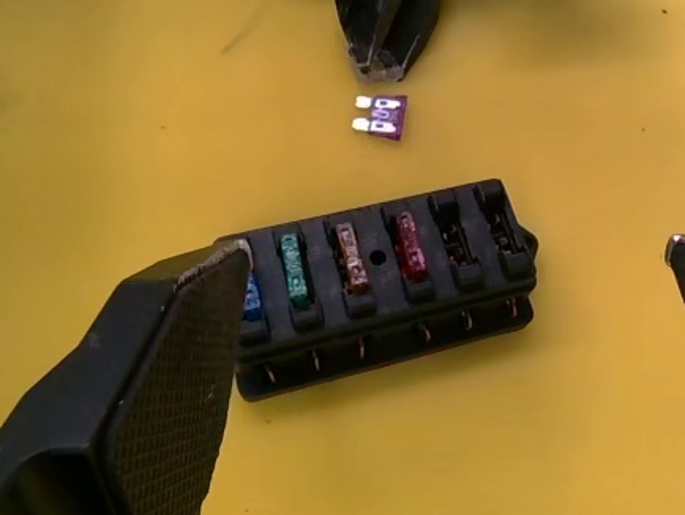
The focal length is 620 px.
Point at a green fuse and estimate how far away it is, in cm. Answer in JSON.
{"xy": [289, 240], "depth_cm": 17.3}
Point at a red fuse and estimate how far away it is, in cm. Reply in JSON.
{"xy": [409, 247], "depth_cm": 17.8}
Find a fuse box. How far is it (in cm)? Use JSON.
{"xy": [373, 286], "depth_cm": 17.5}
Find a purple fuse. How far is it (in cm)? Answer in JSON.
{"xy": [387, 109], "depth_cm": 22.9}
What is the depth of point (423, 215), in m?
0.186
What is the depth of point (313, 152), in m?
0.224
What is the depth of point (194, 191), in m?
0.212
